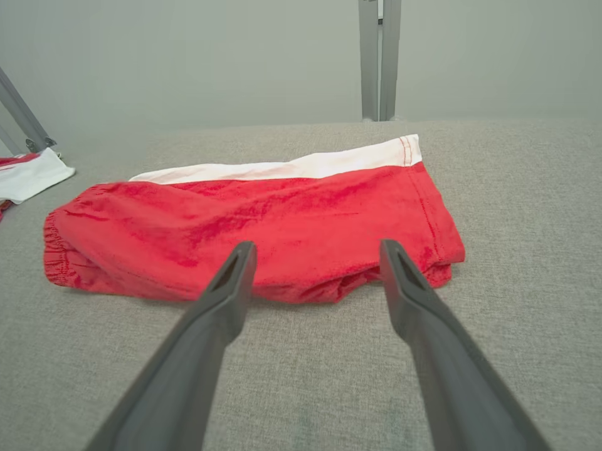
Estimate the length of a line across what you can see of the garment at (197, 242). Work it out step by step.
True size ≈ 32.4 cm
Edges: (45, 263), (445, 208)
Size in pixels = √((445 − 45)² + (263 − 208)²) = 404 px
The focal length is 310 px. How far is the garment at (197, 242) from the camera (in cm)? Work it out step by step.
Distance from the camera = focal length × true size ÷ size in pixels = 310 × 32.4 ÷ 404 = 24.9 cm
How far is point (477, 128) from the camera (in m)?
0.38
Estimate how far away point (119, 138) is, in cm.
50.3
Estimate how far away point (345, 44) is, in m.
0.63
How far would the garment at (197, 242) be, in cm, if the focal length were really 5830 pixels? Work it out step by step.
Distance from the camera = focal length × true size ÷ size in pixels = 5830 × 32.4 ÷ 404 = 467.6 cm
